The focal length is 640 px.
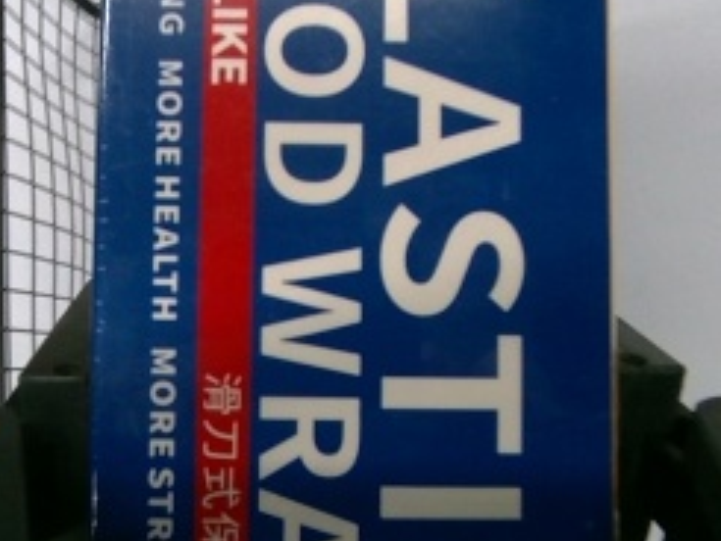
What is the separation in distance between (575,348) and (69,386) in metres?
0.054

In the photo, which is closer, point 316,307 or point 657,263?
point 316,307

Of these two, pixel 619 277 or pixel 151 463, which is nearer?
pixel 151 463

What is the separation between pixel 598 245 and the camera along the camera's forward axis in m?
0.065

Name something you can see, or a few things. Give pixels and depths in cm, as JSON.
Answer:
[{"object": "plastic wrap box", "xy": [351, 204], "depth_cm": 6.3}]

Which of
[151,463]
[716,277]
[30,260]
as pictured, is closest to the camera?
[151,463]

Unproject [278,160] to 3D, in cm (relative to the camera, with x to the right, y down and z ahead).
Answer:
(-0.8, -1.1, 6.2)

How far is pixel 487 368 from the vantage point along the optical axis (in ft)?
0.209

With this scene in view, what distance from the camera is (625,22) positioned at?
0.822 feet

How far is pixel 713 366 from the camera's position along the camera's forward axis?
9.06 inches

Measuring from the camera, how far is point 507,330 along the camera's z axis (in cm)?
6.4

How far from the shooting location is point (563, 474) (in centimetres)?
6.4

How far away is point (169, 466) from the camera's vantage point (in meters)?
0.060

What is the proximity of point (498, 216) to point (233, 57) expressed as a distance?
0.099ft

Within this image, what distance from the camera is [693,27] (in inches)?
9.72

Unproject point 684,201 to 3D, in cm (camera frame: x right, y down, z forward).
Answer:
(11.0, -2.4, 23.9)

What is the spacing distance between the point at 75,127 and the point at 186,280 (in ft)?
0.851

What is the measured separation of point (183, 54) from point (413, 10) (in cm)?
2.3
